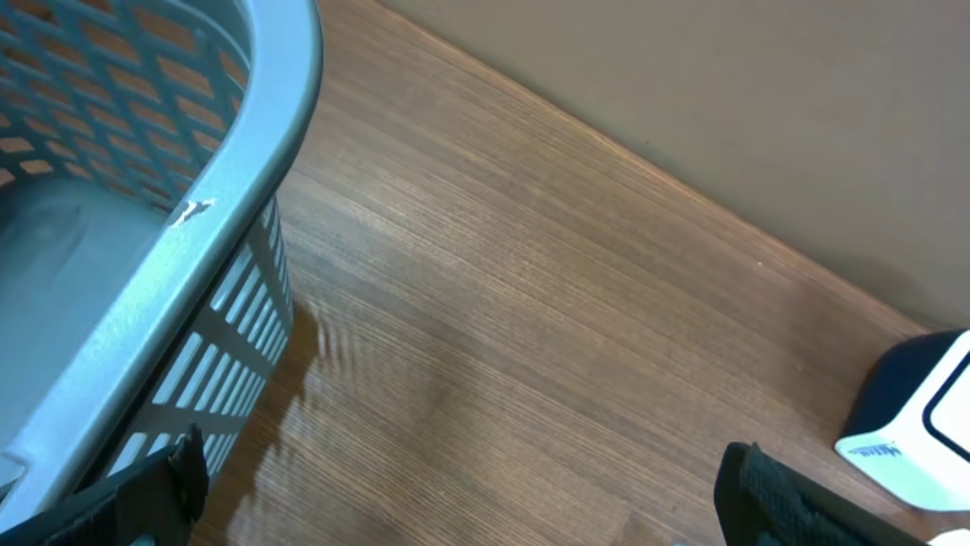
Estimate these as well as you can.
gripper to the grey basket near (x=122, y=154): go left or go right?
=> Left, no doubt.
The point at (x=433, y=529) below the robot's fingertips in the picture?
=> Yes.
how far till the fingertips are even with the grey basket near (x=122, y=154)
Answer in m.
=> Approx. 0.254 m.
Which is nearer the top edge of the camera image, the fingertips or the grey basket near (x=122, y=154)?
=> The grey basket near (x=122, y=154) is closer to the top edge than the fingertips.
